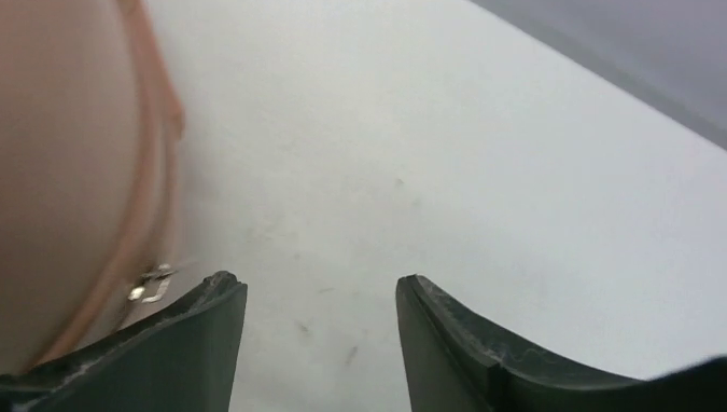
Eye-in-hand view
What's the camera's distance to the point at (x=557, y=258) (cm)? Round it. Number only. 31
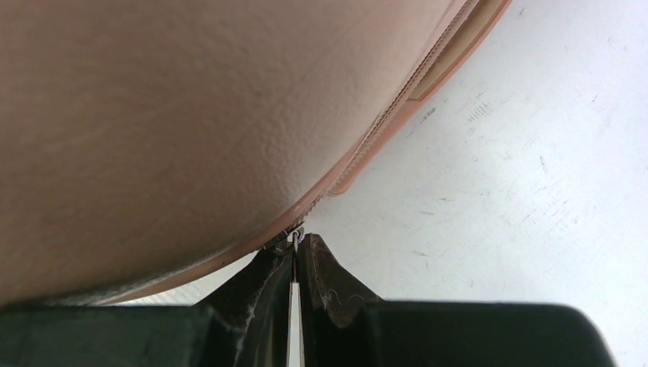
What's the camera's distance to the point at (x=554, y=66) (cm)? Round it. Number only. 27
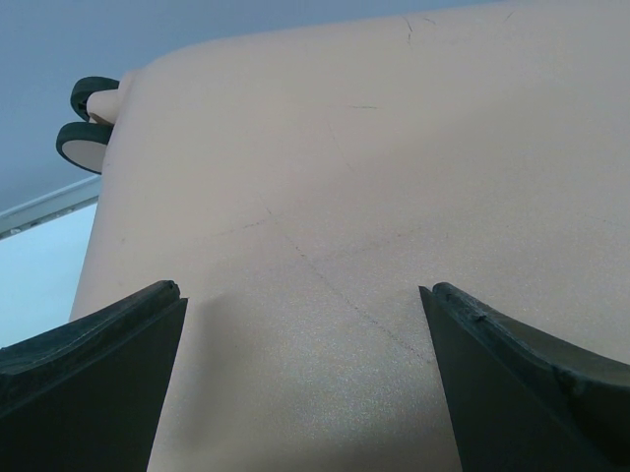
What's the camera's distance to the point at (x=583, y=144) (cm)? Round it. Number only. 17
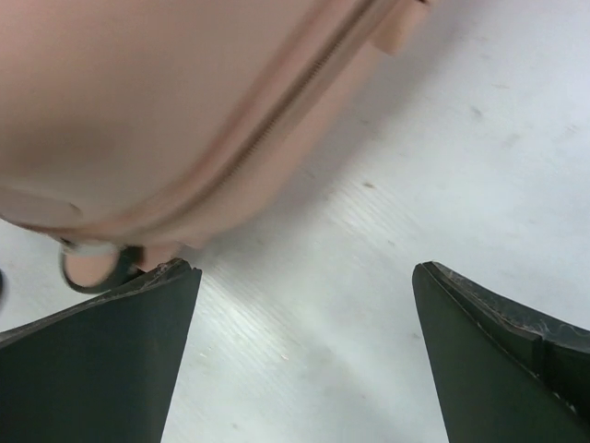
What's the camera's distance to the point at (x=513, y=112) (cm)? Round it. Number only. 26
